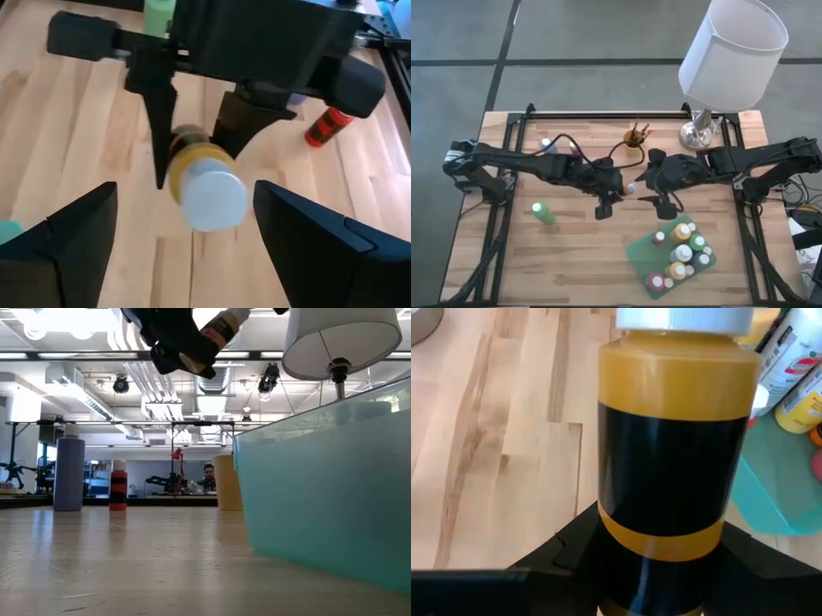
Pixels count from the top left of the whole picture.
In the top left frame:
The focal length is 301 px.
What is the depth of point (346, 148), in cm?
46.4
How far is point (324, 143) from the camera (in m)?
0.447
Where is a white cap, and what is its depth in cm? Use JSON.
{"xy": [212, 198], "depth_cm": 11.7}
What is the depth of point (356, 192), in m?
0.428
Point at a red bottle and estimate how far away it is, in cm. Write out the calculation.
Position in the image: (328, 127)
Opposite edges: (318, 118), (334, 134)
Size in the image = sqrt((334 - 318)^2 + (134 - 118)^2) = 23 px
Actual size ≈ 3.2 cm
Depth = focal length * actual size / size in the image = 301 * 3.2 / 23 = 41.9 cm
